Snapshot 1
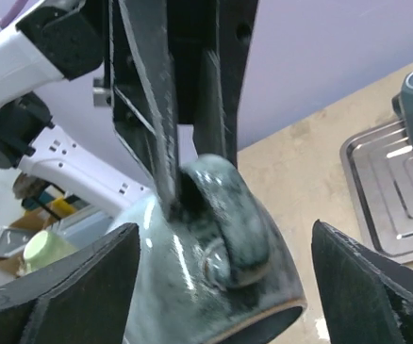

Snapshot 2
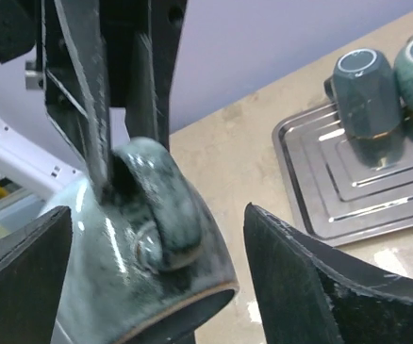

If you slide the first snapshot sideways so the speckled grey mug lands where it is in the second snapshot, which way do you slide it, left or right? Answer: left
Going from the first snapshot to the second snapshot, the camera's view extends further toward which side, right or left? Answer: right
